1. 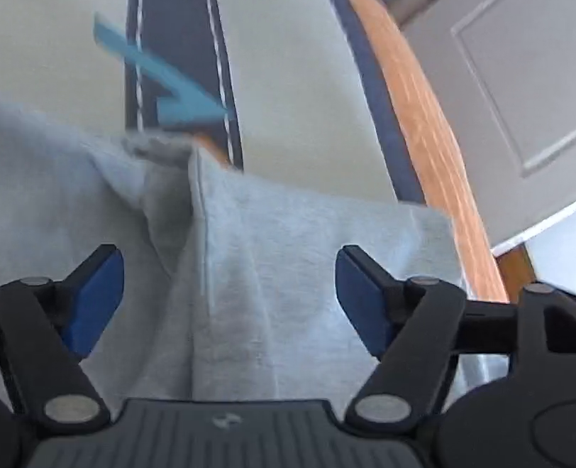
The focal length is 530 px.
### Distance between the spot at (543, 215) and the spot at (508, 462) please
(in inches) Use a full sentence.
The vector from the spot at (543, 215) to the spot at (508, 462) has a length of 57.2 inches.

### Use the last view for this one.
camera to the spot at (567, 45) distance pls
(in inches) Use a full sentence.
The spot at (567, 45) sits 50.9 inches from the camera.

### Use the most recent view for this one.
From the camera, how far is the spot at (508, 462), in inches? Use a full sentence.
Seen from the camera, the spot at (508, 462) lies at a depth of 2.2 inches.

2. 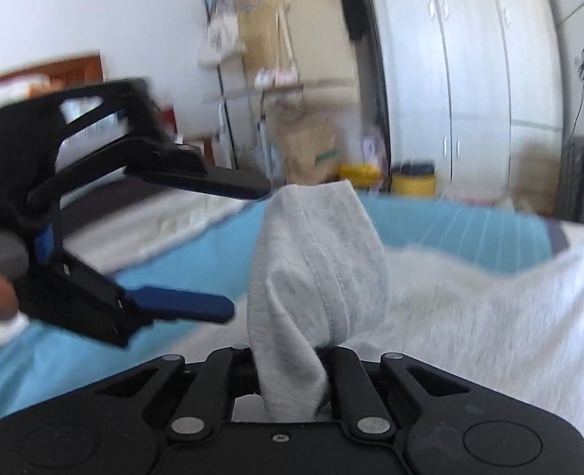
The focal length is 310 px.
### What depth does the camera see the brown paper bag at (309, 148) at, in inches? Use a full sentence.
The camera is separated from the brown paper bag at (309, 148) by 60.2 inches.

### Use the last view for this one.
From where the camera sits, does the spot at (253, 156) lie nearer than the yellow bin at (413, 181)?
no

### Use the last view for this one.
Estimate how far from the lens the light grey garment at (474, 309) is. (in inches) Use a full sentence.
Seen from the camera, the light grey garment at (474, 309) lies at a depth of 7.9 inches.

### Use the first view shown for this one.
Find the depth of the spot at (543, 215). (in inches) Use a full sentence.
The z-distance from the camera to the spot at (543, 215) is 52.8 inches.

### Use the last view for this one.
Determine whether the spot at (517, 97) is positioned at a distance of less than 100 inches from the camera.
yes

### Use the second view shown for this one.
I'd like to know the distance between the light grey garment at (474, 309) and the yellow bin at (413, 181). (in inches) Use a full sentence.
The vector from the light grey garment at (474, 309) to the yellow bin at (413, 181) has a length of 49.6 inches.

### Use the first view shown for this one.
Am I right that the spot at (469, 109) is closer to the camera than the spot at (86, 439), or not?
no

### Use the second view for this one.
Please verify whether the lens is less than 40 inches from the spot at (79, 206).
yes

